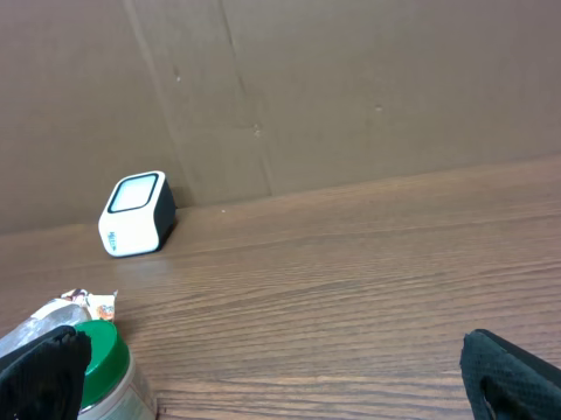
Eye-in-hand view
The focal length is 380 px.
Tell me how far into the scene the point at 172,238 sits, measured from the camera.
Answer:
about 59.5 cm
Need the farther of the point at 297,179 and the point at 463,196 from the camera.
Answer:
the point at 297,179
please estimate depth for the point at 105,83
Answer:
about 61.9 cm
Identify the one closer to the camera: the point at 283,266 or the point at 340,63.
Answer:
the point at 283,266
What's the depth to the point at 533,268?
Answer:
about 35.4 cm
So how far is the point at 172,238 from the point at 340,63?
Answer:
about 36.5 cm
